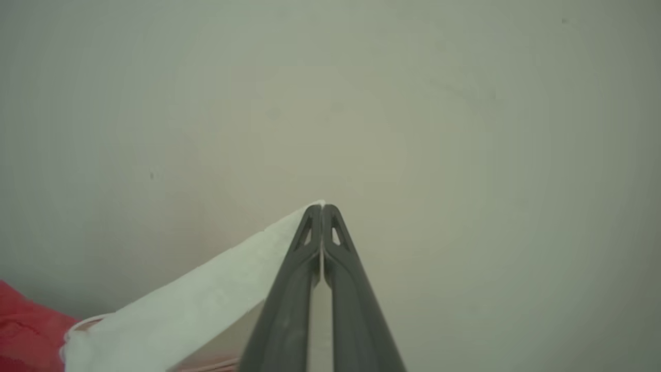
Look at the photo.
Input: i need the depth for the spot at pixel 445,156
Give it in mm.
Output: About 329 mm
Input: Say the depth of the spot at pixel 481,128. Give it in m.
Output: About 0.315 m
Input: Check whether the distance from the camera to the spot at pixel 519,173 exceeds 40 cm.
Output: Nope
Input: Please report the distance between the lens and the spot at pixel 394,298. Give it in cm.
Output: About 39.7 cm
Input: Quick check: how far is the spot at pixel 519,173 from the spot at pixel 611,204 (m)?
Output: About 0.115 m
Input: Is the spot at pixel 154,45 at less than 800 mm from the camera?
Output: Yep
